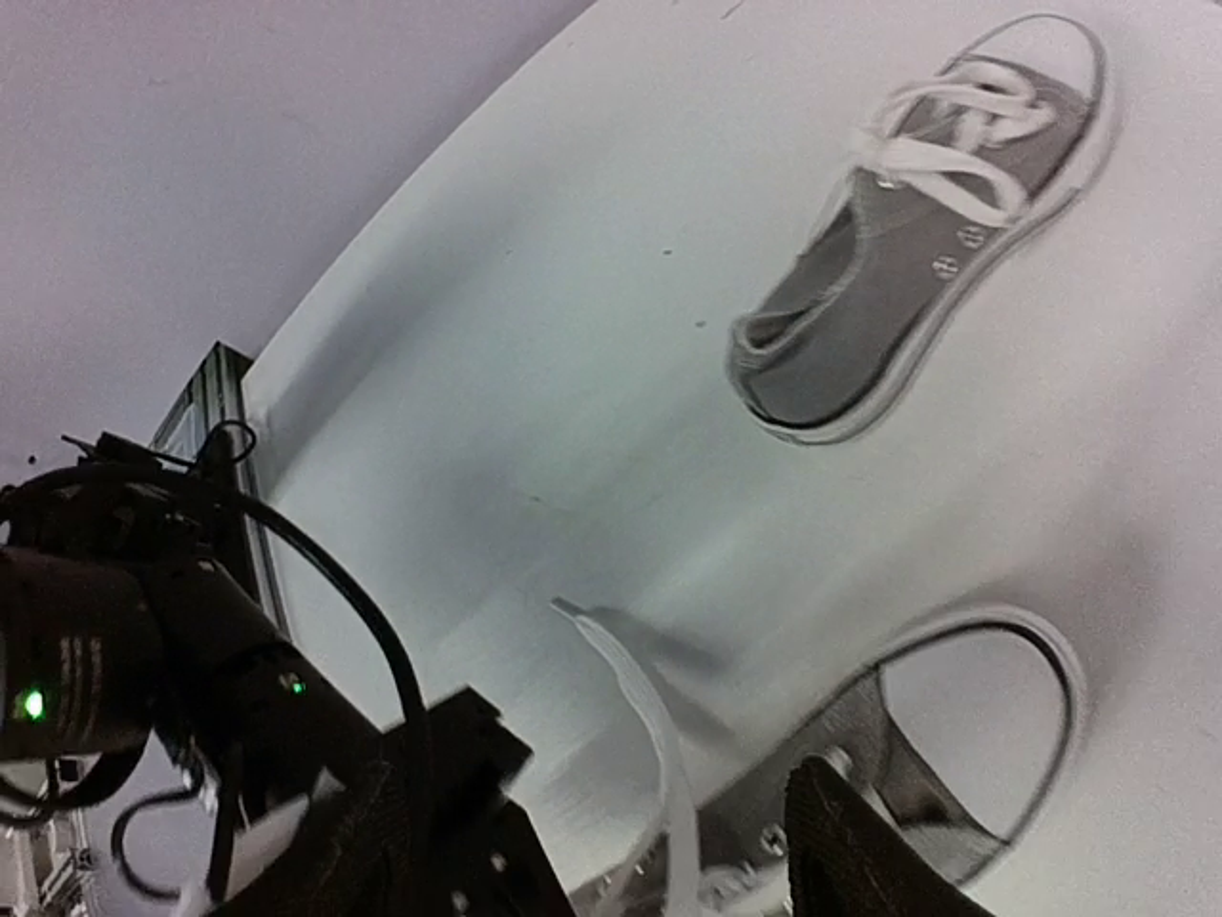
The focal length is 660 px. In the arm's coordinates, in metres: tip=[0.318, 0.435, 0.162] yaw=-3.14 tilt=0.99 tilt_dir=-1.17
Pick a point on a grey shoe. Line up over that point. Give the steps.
Grey shoe: at (974, 157)
Where the gripper would land: (820, 745)
Gap right in the picture ≈ 0.102 m
Gap up in the picture ≈ 0.186 m
Picture right, in the arm's axes = (cos(yaw), sin(yaw)) = (cos(-3.14), sin(-3.14)) = (-1.000, -0.002)
Picture up, in the arm's axes = (-sin(yaw), cos(yaw)) = (0.002, -1.000)
Move = gap right * picture right + gap up * picture up = 0.102 * (-1.000, -0.002) + 0.186 * (0.002, -1.000) = (-0.102, -0.186) m
Goal = tip + move = (0.318, 0.435) + (-0.102, -0.186) = (0.216, 0.249) m
Length of the move = sqrt((-0.102)^2 + (-0.186)^2) = 0.212 m
Lined up before moving (within 0.02 m)? 0.212 >= 0.02, so no
